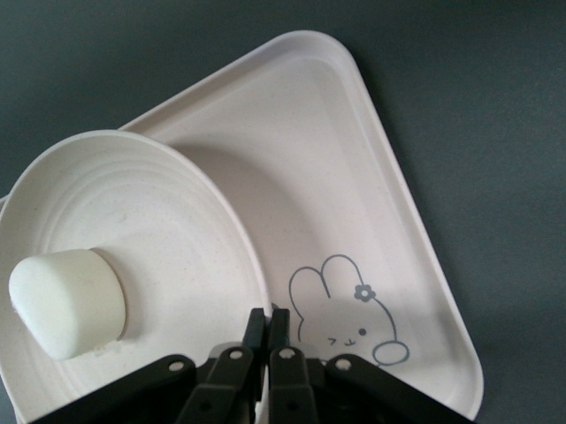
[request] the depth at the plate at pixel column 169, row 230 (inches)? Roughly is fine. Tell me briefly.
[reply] Maybe 7 inches.
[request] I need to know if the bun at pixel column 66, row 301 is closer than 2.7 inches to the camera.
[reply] no
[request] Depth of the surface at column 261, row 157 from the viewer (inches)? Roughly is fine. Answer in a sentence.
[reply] The camera is 8 inches from the surface at column 261, row 157.
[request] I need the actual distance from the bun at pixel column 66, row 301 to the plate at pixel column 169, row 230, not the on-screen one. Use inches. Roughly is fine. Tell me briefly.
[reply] ~2 inches
